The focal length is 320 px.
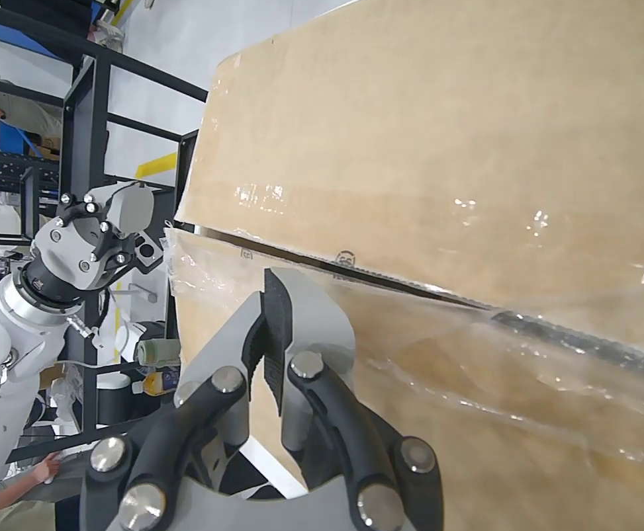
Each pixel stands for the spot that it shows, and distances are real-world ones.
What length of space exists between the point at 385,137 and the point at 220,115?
0.138 metres

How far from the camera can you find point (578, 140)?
3.66 inches

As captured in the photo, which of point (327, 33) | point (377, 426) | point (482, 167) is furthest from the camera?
point (327, 33)

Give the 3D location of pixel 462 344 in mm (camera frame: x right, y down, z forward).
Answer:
(46, 27, 111)

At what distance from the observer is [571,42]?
9.9 cm

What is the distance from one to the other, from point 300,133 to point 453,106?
74 mm

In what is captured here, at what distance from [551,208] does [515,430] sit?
6.7 centimetres

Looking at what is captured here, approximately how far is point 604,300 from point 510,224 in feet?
0.098

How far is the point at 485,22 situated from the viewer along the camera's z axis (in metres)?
0.117

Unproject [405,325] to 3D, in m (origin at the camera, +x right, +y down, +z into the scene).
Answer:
(0.031, 0.024, 0.124)

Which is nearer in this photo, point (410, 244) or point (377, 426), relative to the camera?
point (377, 426)

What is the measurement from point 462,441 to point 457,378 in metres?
0.022

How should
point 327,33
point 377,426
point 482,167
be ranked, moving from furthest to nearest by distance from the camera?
point 327,33, point 482,167, point 377,426

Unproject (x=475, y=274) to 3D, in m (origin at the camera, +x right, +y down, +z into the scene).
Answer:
(0.047, 0.004, 0.104)

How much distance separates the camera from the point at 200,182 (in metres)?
0.214

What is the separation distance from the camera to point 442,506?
64 mm

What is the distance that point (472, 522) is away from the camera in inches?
4.42

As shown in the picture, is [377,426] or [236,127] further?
[236,127]

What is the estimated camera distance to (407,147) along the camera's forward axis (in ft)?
0.413

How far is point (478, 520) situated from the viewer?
0.111 m

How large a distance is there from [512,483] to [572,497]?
16 mm

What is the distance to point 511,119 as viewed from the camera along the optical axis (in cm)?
10.5

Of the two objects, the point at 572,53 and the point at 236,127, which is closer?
the point at 572,53
